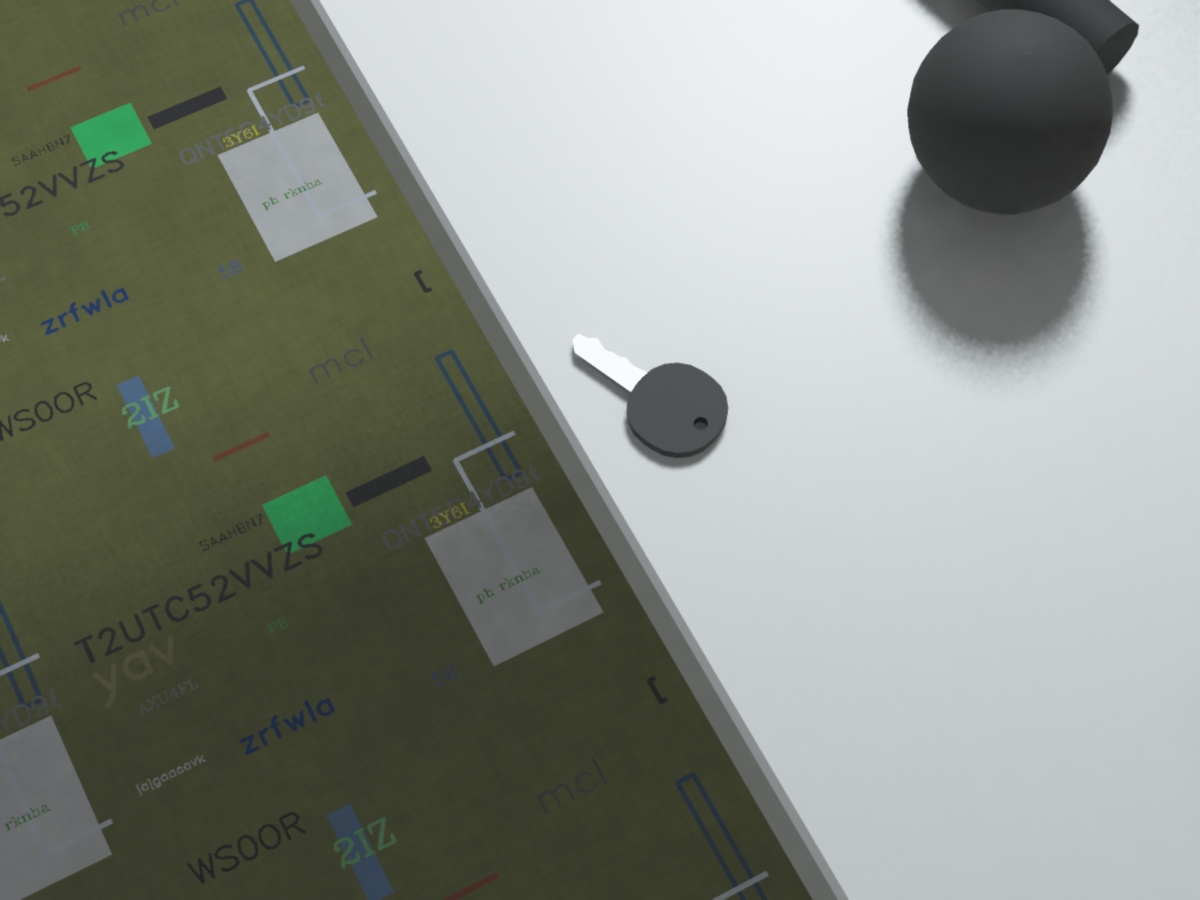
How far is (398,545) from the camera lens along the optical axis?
1.51 metres

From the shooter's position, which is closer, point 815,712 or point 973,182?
point 815,712

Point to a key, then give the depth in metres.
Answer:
(663,400), 0.586 metres

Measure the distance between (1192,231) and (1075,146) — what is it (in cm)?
6.0

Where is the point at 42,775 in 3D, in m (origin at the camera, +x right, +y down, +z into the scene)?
(-0.374, 0.219, 1.431)

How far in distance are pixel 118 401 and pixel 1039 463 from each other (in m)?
1.08

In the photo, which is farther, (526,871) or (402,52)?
(526,871)

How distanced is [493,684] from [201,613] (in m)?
0.21

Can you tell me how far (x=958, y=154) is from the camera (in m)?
0.58

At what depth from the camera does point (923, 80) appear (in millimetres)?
589

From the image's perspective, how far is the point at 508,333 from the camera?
60.1 cm

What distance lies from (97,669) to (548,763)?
318mm

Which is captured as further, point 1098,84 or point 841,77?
point 841,77

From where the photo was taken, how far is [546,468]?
5.034 ft

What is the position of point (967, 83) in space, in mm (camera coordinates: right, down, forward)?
(99, -99, 575)

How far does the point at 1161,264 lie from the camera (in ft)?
2.00

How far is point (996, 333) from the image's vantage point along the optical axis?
599 mm

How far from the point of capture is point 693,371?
59.0 cm
